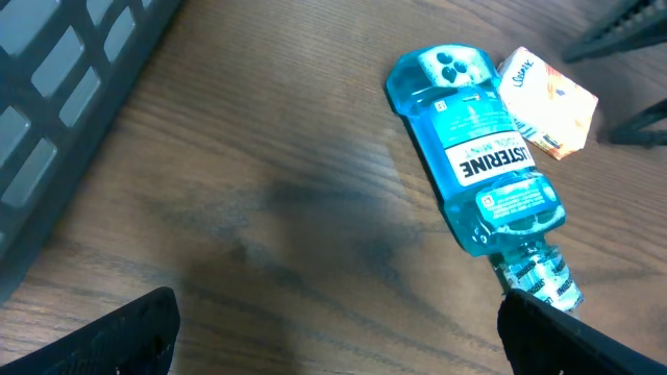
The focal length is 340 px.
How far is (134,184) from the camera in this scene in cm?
18.2

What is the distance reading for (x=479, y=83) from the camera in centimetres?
21.3

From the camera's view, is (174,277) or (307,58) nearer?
(174,277)

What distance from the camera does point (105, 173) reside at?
0.181 m

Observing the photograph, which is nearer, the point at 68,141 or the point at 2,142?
the point at 2,142

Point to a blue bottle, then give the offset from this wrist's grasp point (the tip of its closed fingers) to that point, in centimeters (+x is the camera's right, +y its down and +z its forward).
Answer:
(482, 156), offset (8.6, -5.2, 10.2)

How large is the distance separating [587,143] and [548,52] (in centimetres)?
9.0

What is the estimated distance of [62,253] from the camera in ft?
0.538

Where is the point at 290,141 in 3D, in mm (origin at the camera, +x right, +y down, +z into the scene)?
(-28, -30, 212)

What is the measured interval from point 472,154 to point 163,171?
6.99 inches

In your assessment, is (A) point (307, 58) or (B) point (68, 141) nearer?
(B) point (68, 141)

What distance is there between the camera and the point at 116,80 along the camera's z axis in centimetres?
17.1

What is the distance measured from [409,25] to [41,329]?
0.298 m

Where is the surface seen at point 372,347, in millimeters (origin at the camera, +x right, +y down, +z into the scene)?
(20, 85, 181)

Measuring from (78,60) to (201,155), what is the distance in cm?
7.5

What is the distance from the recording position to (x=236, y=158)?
0.656 feet

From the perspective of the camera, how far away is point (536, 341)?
78 mm

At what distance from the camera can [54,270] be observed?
16.1 centimetres
